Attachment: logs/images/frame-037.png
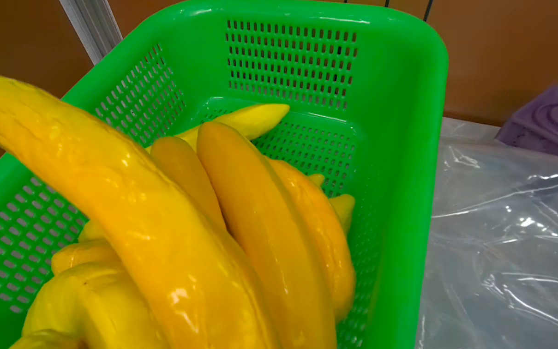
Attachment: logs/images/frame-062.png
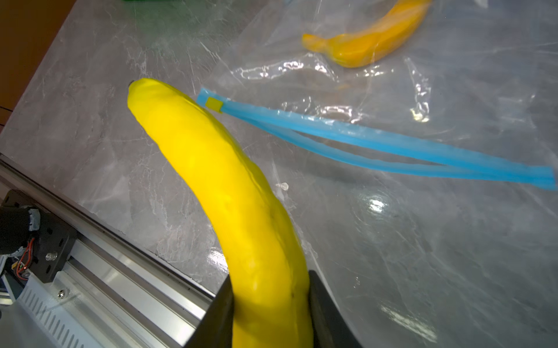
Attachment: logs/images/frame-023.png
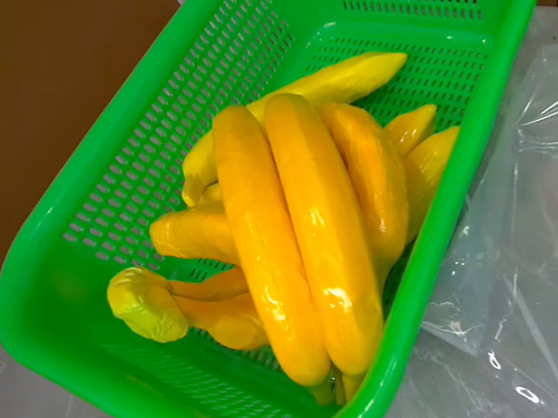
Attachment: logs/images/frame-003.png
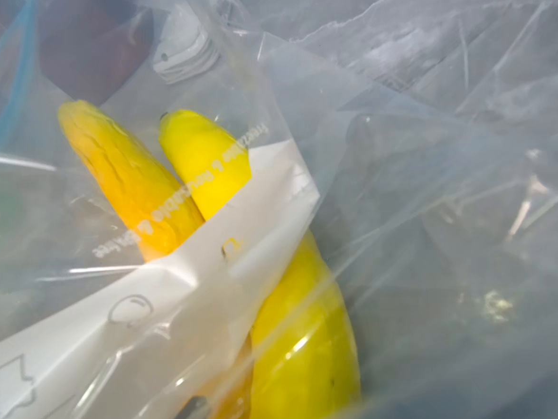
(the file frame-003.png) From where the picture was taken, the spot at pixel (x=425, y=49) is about 14 cm away.
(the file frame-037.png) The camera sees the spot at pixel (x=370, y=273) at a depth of 17 cm.
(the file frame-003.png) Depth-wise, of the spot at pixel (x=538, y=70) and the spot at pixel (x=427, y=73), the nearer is the spot at pixel (x=538, y=70).
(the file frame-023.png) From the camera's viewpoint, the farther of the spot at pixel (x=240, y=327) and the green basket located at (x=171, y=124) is the green basket located at (x=171, y=124).
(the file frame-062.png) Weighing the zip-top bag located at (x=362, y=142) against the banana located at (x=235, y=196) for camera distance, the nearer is the banana.
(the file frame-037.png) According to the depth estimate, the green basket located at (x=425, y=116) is 21 cm from the camera.
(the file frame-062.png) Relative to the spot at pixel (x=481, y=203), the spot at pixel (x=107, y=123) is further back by 17 cm.
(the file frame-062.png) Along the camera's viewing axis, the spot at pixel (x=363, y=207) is 18 cm out.
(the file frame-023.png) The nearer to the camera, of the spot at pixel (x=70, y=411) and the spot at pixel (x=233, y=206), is the spot at pixel (x=233, y=206).
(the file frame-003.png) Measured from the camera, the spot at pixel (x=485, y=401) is 9 cm away.
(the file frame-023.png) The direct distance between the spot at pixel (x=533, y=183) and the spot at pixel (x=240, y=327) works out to 21 cm.
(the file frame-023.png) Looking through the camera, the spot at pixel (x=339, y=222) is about 24 cm away.
